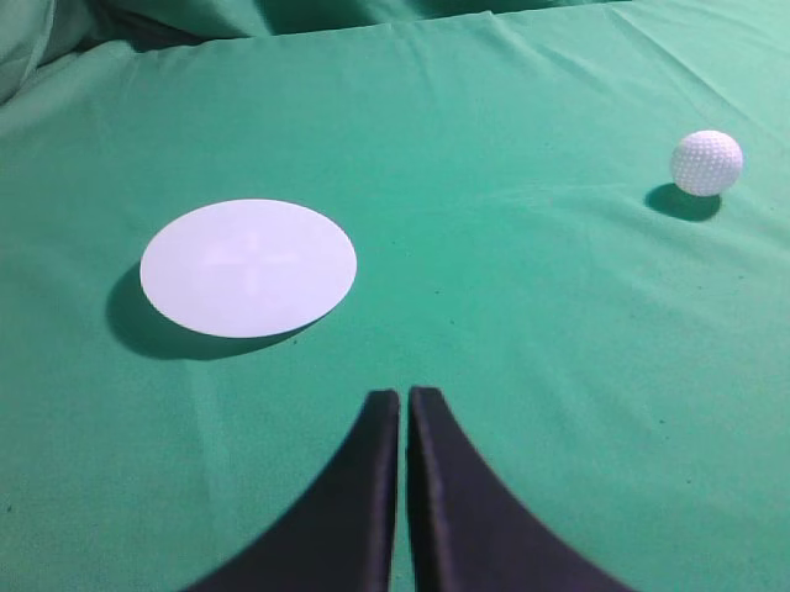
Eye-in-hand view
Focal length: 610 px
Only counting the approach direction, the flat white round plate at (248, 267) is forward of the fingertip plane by 216 millimetres.
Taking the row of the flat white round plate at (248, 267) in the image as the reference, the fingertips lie below it.
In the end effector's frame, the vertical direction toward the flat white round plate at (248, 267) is down.
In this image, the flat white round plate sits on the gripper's left.
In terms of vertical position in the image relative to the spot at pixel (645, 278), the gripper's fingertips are further down.
